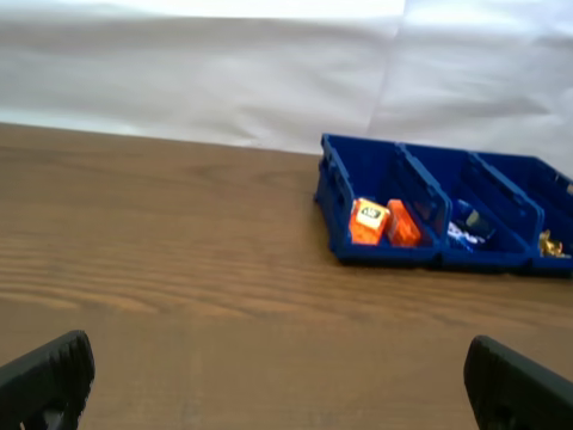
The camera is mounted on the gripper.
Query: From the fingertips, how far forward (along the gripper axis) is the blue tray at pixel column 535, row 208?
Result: The blue tray at pixel column 535, row 208 is 29.0 cm ahead.
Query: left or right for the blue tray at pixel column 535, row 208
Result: Easy: right.
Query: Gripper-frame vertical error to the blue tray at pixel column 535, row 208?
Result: Shift 9.0 cm down.
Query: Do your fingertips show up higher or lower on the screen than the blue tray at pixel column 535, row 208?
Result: The fingertips are lower in the image.
